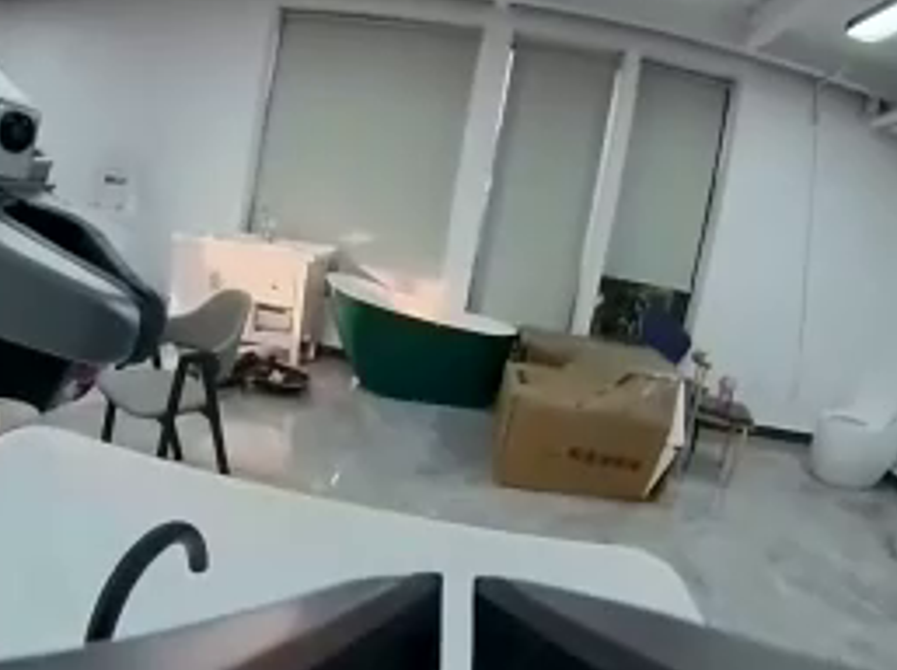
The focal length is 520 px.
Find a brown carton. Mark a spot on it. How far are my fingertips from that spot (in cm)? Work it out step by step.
Where the fingertips would meet: pixel (425, 577), depth ~ 10.7 cm
Brown carton: pixel (588, 420), depth ~ 235.8 cm
Forward = object depth - fingertip depth = 235.8 - 10.7 = 225.1 cm
Right of the fingertips ~ 60.3 cm
Down from the fingertips ~ 36.0 cm
Total distance = sqrt(forward**2 + right**2 + down**2) = sqrt(225.1**2 + 60.3**2 + 36.0**2) = 235.8 cm
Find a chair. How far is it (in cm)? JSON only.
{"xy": [193, 368], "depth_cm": 168.7}
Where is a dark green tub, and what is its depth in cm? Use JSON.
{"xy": [431, 340], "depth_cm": 330.6}
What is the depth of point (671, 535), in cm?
220.9
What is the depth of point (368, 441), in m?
2.73
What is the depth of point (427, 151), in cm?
386.5
